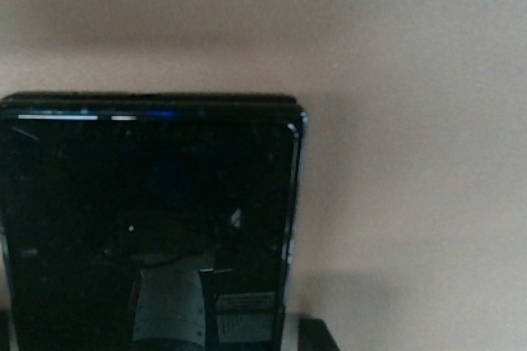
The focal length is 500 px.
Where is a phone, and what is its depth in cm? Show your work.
Position in the image: (144, 206)
Edge pixels: (7, 273), (286, 273)
Size in the image = 286 - 7 = 279 px
True size ≈ 7.0 cm
Depth = focal length * true size / size in the image = 500 * 7.0 / 279 = 12.5 cm
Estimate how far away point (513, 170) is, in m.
0.122
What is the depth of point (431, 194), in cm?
12.5
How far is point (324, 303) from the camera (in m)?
0.140
